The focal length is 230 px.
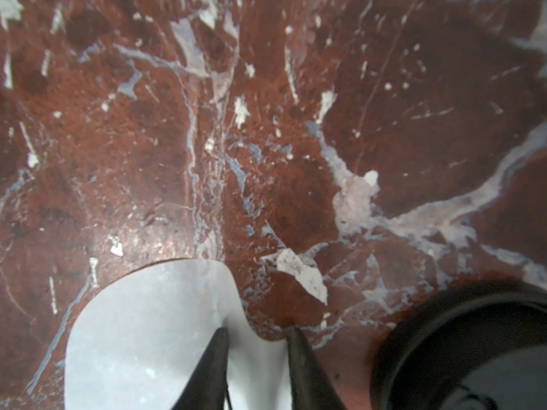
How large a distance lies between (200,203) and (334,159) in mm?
51

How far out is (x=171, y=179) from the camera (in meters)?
0.082

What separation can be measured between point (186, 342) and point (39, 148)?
3.52 inches

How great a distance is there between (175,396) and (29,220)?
9.1 centimetres

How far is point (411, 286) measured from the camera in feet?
0.312

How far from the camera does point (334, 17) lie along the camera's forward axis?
76 millimetres

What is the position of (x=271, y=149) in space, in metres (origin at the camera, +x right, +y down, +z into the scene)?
(-0.001, -0.018, 0.083)

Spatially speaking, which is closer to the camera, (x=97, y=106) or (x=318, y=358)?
(x=97, y=106)

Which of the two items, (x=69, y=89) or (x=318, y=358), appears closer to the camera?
(x=69, y=89)

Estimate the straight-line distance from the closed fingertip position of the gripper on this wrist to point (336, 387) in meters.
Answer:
0.042

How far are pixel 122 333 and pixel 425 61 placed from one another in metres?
0.149

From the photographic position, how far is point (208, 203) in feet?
0.278

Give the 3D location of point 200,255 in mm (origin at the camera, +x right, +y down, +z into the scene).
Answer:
(-29, 18, 88)

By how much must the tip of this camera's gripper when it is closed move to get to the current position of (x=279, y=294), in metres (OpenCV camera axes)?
(0.009, -0.018, -0.001)

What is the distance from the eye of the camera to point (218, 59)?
0.250ft

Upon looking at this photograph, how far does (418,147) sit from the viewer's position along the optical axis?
8.5 centimetres

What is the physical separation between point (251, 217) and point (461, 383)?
86mm

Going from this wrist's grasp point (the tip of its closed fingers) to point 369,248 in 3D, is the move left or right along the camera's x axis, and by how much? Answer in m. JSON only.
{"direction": "right", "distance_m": 0.043}

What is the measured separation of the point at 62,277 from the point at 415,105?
0.480 ft

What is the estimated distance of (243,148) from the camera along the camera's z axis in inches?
3.23

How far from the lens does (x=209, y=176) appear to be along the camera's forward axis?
0.273 feet

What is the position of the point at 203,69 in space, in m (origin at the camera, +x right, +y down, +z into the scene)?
(-0.024, -0.043, 0.077)

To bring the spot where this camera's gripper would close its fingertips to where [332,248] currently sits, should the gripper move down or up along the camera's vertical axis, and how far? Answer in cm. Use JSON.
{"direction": "up", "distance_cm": 3.6}

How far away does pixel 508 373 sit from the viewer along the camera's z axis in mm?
80
